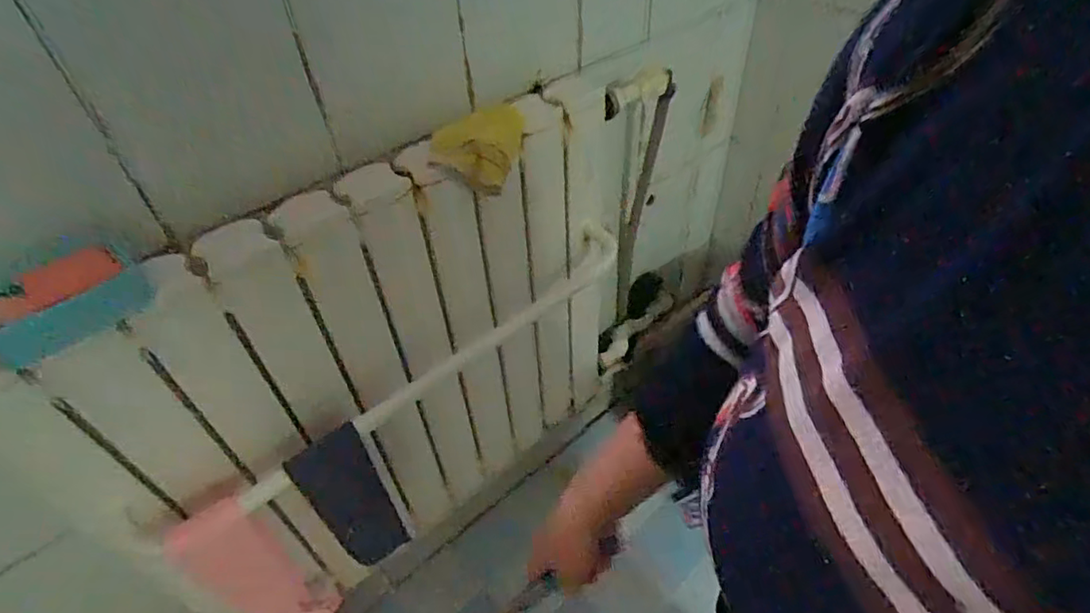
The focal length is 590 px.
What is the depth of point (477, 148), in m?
0.739
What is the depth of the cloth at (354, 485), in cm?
76.1
